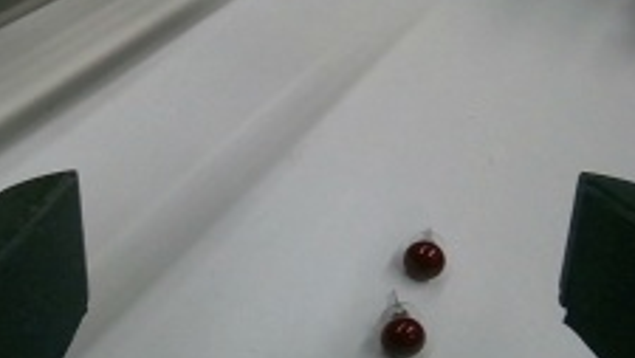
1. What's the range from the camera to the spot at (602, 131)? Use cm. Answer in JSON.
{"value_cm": 23.9}
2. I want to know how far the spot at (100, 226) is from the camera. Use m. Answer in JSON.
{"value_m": 0.173}
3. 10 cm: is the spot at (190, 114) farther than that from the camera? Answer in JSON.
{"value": true}
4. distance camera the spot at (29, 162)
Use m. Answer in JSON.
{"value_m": 0.184}
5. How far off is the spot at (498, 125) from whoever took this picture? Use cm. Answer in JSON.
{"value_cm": 23.2}
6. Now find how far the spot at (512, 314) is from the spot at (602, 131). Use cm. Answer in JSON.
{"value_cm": 9.8}
